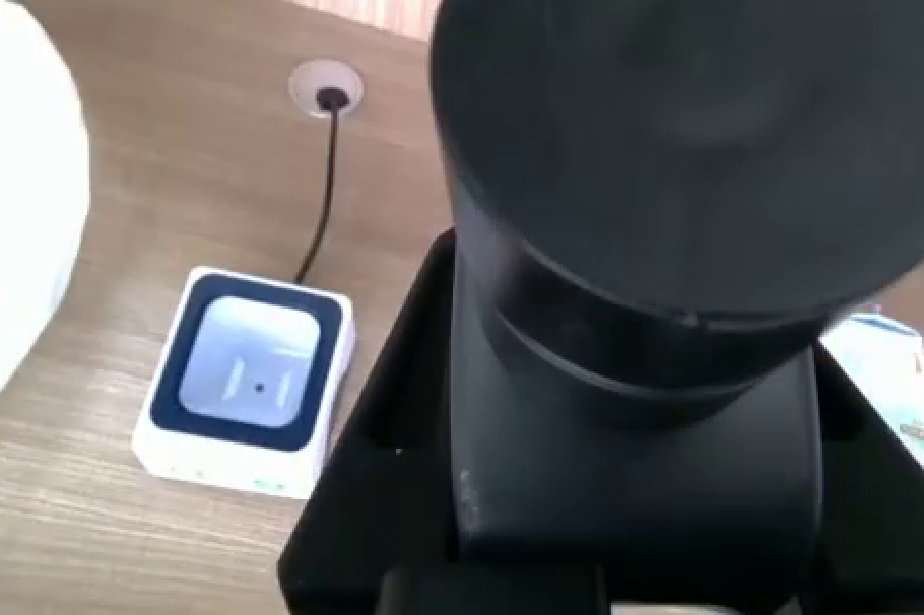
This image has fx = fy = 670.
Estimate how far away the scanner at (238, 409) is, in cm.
38.1
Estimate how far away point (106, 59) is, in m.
0.497
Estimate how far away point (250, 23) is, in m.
0.542
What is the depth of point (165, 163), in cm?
47.5
